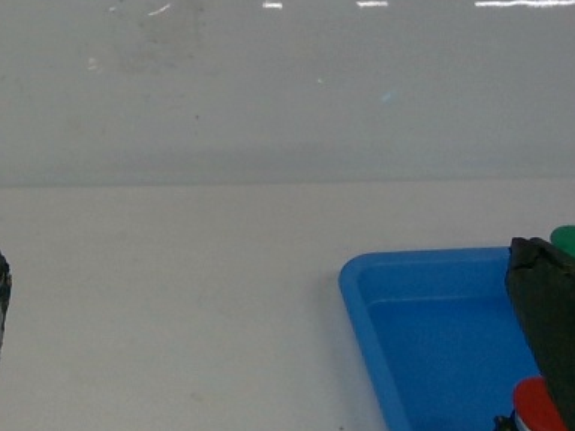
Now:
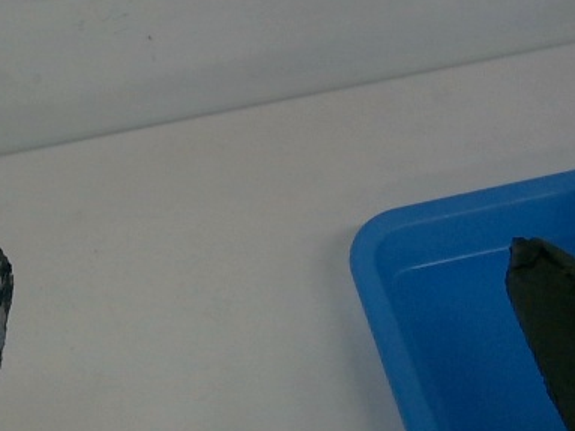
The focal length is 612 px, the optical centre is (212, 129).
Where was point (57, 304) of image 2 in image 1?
[102, 292]
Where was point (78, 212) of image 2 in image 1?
[121, 234]
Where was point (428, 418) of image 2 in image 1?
[389, 378]
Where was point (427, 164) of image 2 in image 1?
[398, 239]
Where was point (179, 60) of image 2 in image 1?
[215, 139]
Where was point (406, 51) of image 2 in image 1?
[389, 164]
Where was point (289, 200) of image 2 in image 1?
[290, 248]
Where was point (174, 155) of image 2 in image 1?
[202, 207]
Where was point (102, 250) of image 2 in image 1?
[140, 261]
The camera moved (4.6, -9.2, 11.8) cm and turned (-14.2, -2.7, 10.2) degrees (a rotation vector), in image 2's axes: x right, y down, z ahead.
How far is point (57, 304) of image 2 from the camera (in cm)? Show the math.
Match in image 1: (102, 292)
Lens distortion: small
Without the rotation = (102, 292) rotated by (14.2, 2.7, -10.2) degrees = (151, 150)
Disparity in y = 150 - 304 = -154 px
Pixels from centre = 150 - 129 = 21 px
Depth = (focal length * move down - pixels from centre * move ahead) / disparity = (612 * (-9.2) - 21 * 11.8) / (-154) = (-5630.4 - 247.8) / (-154) = -5878.2 / (-154) = 38.2 cm
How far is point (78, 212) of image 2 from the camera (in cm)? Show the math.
Match in image 1: (121, 234)
Lens distortion: small
Without the rotation = (121, 234) rotated by (14.2, 2.7, -10.2) degrees = (158, 93)
Disparity in y = 93 - 212 = -119 px
Pixels from centre = 93 - 129 = -36 px
Depth = (focal length * move down - pixels from centre * move ahead) / disparity = (612 * (-9.2) - (-36) * 11.8) / (-119) = (-5630.4 - (-424.8)) / (-119) = -5205.6 / (-119) = 43.7 cm
